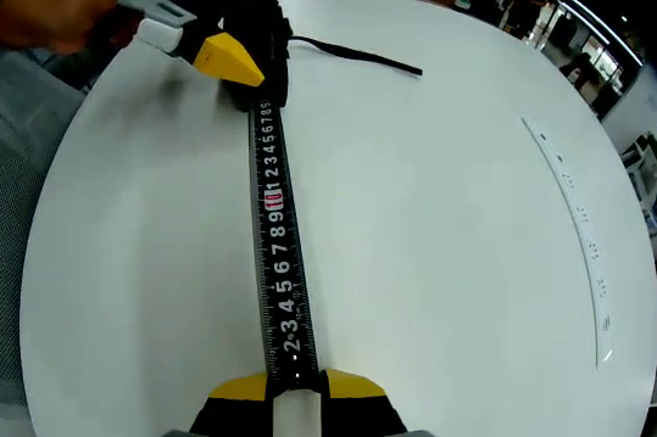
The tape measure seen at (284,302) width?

2.3 cm

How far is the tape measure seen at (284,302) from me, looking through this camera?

11.9 cm

